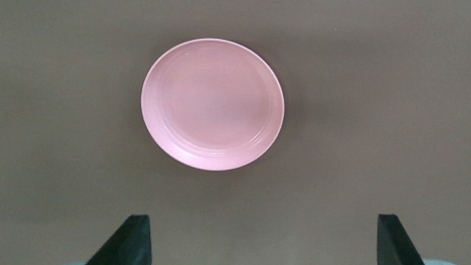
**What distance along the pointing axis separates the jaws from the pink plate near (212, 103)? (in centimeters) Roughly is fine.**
40 centimeters

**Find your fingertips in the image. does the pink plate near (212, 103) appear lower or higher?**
higher

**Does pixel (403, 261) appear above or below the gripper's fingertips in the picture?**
below

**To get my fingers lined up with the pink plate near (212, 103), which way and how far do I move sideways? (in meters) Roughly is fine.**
0.10 meters to the left

